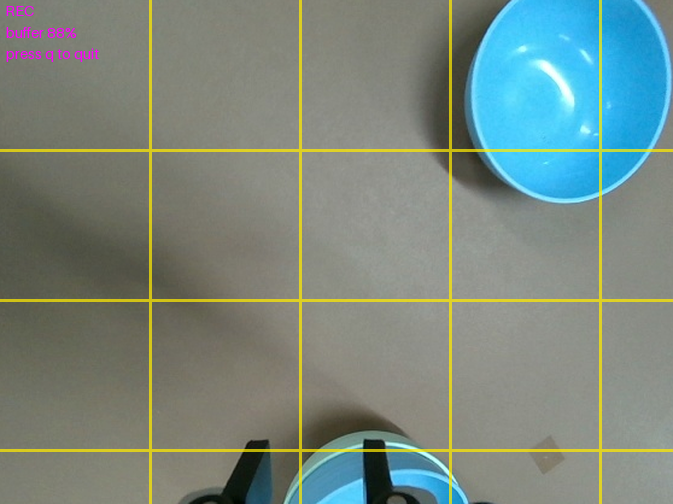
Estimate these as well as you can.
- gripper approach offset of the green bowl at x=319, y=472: 14 centimeters
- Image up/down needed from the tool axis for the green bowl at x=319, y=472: down
